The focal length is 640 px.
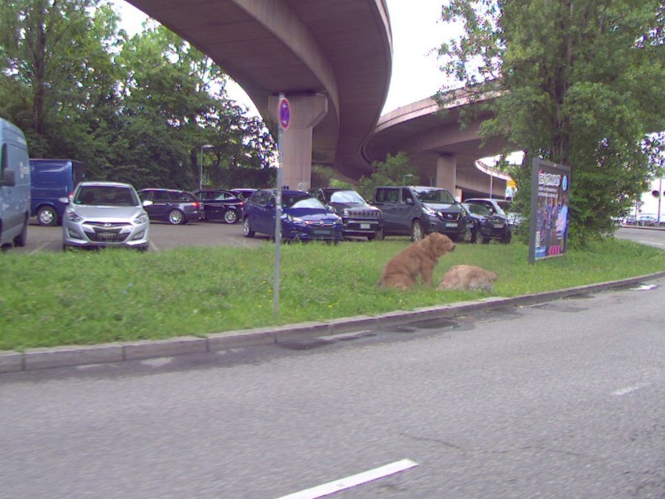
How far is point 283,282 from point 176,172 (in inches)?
1282

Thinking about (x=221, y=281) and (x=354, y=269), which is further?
(x=354, y=269)

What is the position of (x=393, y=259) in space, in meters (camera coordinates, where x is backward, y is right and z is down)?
(-12.18, 1.09, 0.16)

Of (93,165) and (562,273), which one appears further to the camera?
(93,165)

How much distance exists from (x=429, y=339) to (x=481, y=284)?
485 cm

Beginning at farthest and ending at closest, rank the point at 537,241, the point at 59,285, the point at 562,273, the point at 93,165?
the point at 93,165 → the point at 537,241 → the point at 562,273 → the point at 59,285

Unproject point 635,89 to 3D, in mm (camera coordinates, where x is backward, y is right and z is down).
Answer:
(-24415, 10661, -5496)

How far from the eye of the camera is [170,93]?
139 feet

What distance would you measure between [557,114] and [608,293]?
12.9 m

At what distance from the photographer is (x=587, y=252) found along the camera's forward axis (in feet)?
72.8

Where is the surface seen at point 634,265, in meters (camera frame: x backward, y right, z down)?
(-19.57, 8.43, 0.41)

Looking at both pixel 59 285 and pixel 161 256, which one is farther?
pixel 161 256

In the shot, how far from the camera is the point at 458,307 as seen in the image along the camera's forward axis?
449 inches

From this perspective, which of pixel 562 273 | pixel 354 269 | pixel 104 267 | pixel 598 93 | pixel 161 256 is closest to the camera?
pixel 104 267

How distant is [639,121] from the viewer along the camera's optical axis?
986 inches

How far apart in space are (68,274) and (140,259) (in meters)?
1.97

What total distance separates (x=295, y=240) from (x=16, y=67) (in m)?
21.8

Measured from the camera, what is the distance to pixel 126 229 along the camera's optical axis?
494 inches

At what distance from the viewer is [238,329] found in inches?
308

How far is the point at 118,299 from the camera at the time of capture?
25.2 ft

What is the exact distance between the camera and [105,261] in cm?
953

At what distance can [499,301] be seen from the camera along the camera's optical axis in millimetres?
12356

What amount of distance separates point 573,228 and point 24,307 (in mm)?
20058
